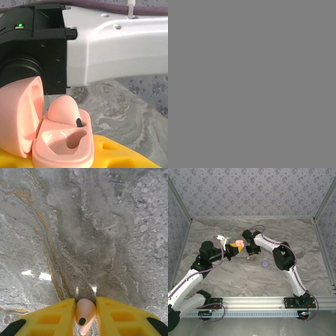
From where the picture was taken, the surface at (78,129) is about 8.3cm away.
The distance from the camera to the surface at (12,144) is 6.6cm.
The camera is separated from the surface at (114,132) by 56.3cm.
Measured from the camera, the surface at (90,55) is 17.7cm away.
